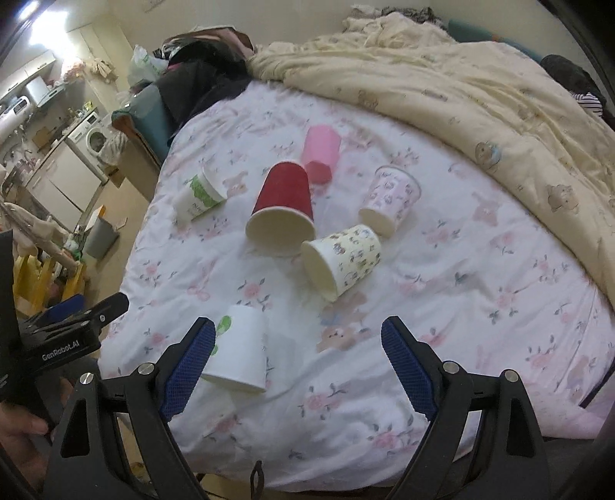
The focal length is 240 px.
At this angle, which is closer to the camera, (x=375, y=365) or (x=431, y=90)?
(x=375, y=365)

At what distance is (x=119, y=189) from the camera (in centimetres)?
170.9

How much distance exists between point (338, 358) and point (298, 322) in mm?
65

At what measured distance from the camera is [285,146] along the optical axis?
1.490ft

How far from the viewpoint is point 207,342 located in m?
0.103

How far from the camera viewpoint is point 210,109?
25.12 inches

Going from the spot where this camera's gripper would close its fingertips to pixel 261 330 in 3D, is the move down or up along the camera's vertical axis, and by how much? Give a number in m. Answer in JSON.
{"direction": "down", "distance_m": 0.041}

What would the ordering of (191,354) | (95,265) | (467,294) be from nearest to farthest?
(191,354)
(467,294)
(95,265)

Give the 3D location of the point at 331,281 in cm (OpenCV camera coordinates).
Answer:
(3.6, 2.7, 24.9)

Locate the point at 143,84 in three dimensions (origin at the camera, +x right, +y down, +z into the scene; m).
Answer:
(-0.655, -0.728, 0.643)

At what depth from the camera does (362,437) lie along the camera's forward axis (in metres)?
0.173

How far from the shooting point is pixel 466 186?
0.289 meters

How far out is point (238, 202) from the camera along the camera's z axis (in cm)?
39.3

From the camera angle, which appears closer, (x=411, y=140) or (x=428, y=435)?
(x=428, y=435)

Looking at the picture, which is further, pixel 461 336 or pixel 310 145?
pixel 310 145

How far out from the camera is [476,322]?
0.659ft

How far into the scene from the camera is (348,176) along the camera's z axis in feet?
1.216

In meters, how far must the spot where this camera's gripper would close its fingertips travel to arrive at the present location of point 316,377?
0.124

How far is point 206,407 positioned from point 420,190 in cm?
37.6

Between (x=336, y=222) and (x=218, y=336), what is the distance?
21.4 cm

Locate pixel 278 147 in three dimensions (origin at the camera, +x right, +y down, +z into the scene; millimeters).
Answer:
(-42, -226, 457)

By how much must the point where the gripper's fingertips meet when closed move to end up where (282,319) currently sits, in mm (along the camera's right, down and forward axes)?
(-20, 39, 143)

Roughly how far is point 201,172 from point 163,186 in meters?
0.190

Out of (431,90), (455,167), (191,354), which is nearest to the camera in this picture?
(191,354)

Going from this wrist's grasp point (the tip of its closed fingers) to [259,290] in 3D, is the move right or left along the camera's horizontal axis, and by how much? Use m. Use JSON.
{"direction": "left", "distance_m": 0.051}

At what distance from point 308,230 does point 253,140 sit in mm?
334

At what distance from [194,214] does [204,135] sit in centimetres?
31.5
